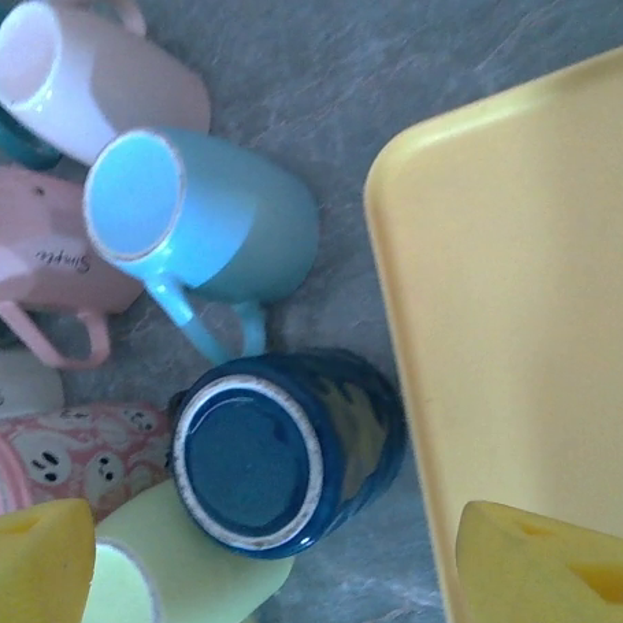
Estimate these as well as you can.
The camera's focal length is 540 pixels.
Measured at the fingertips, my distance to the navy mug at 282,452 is 5 inches.
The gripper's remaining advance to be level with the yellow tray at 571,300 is 6 inches.
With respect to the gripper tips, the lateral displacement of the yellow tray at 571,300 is 5 inches to the right.
